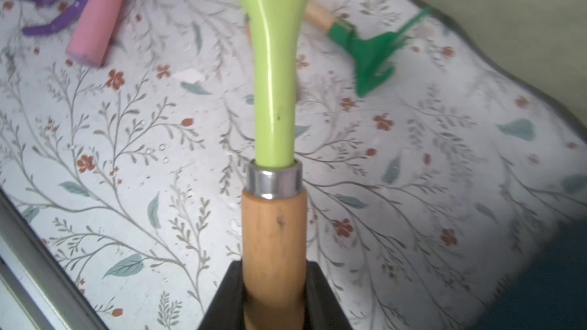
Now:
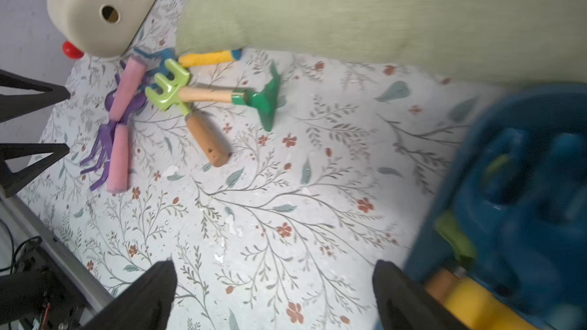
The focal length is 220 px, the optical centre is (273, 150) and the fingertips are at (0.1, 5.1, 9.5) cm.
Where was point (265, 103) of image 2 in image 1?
[369, 59]
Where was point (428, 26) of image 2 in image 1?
out of view
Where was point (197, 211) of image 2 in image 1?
[220, 153]
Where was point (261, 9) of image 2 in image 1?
out of view
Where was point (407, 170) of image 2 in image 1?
[504, 218]
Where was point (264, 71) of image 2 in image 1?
[375, 15]
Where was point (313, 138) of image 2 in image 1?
[413, 134]
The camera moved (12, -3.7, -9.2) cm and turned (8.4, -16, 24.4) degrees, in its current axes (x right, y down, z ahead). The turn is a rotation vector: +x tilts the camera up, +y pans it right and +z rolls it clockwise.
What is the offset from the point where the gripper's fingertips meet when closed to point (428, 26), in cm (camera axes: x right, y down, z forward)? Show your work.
Same point in image 1: out of view, so can't triangulate
Depth ≈ 15.2 cm
Right of the camera ≈ 10.7 cm
Down from the camera ≈ -8.0 cm
From the fingertips = (right, down, depth) - fingertips = (10.7, -8.0, 15.2) - (0.1, 5.1, 9.5) = (10.6, -13.1, 5.7) cm
Between the fingers? no
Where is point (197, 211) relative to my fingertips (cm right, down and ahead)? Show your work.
Same point in image 1: (220, 153)
Lens distortion: small
Corrected for the turn = (220, 153) rotated by (-8.4, 16, -24.4) degrees = (293, 193)
Disparity in x = 293 - 197 = 96 px
Pixels from centre = 293 - 273 = 20 px
Depth = (focal length × move right - pixels from centre × move ahead) / disparity = (220 × 12 - 20 × (-9.2)) / 96 = (2640 - (-184)) / 96 = 2824 / 96 = 29.4 cm
Right of the camera ≈ -10.1 cm
Down from the camera ≈ 7.7 cm
From the fingertips = (right, down, depth) - fingertips = (-10.1, 7.7, 29.4) - (0.1, 5.1, 9.5) = (-10.2, 2.6, 19.9) cm
Between the fingers? no
